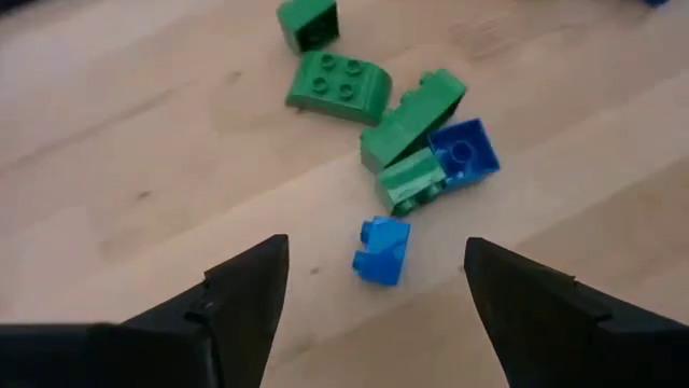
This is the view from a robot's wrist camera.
From the camera's point of view, is point column 236, row 164 or the small blue studded plastic brick at pixel column 382, row 250 farther away?
point column 236, row 164
Please determine how far apart the small blue studded plastic brick at pixel column 382, row 250 and point column 10, row 180 are. Measure in centimeters.
24.4
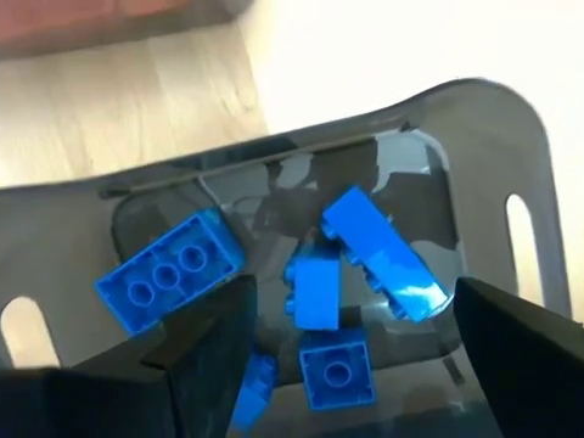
Please determine how far apart point column 420, row 88 and point column 305, row 20 are. Measure in centimeters.
6.3
